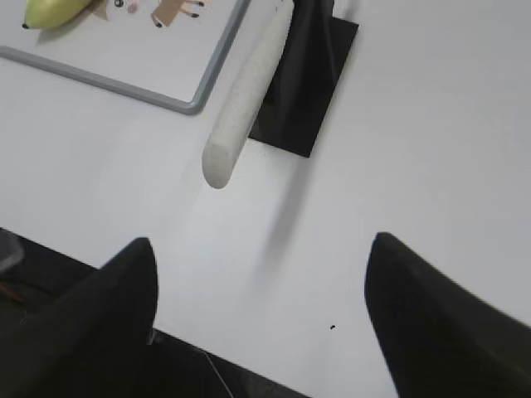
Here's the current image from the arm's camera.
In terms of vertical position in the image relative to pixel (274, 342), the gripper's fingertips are further up.
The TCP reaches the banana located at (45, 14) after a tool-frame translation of 8 inches left, 2 inches up and 14 inches forward.
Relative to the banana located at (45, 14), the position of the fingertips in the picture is lower.
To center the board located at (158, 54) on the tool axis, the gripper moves 4 inches left and 1 inch up.
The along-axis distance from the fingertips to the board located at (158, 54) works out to 13 inches.
